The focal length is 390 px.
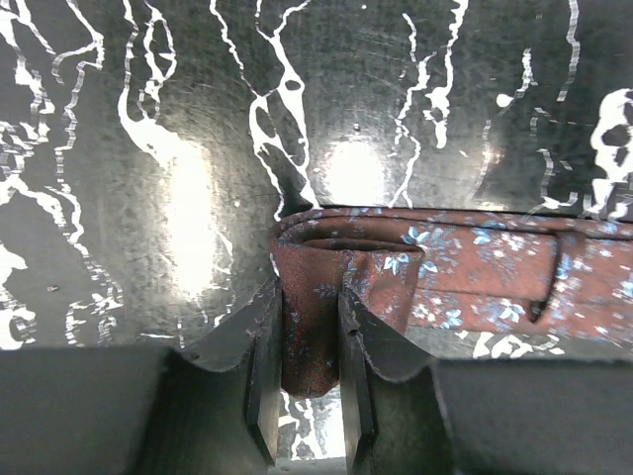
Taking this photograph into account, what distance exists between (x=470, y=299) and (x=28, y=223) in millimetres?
211

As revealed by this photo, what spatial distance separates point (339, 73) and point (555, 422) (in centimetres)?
16.2

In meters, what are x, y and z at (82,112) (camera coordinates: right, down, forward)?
(-0.100, -0.054, 0.161)

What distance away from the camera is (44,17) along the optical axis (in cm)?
15.1

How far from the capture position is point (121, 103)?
162 millimetres

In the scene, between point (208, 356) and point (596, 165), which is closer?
point (208, 356)

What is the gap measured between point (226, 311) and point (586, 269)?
17.9 centimetres

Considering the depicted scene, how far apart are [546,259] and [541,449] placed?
0.592ft

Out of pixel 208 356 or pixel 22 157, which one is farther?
pixel 22 157

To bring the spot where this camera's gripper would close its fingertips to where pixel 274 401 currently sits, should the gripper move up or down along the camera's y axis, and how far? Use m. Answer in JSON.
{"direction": "down", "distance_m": 0.024}

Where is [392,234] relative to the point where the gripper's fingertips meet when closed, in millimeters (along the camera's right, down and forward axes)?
(36, -23, 30)

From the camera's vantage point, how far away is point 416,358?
3.04 inches

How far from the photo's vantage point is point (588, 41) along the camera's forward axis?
17.3 cm

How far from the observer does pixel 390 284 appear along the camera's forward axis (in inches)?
6.30

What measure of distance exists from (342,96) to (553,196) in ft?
0.382

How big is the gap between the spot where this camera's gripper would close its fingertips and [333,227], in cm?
3.6

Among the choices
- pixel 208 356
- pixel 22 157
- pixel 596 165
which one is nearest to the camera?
pixel 208 356

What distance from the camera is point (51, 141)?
16.3cm

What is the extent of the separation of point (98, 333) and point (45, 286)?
0.032m

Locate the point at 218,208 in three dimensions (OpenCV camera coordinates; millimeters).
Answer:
(-46, -15, 177)

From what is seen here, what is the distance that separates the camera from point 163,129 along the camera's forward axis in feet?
0.545

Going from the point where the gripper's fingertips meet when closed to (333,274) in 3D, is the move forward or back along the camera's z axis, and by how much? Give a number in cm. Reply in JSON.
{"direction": "back", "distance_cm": 2.4}

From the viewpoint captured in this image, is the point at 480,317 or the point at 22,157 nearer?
the point at 22,157

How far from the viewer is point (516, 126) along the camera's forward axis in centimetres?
18.0

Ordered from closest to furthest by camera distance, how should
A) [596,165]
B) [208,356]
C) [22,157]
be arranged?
[208,356]
[22,157]
[596,165]

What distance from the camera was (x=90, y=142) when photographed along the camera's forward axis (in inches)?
6.48

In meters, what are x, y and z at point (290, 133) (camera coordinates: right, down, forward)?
(-0.012, -0.048, 0.171)
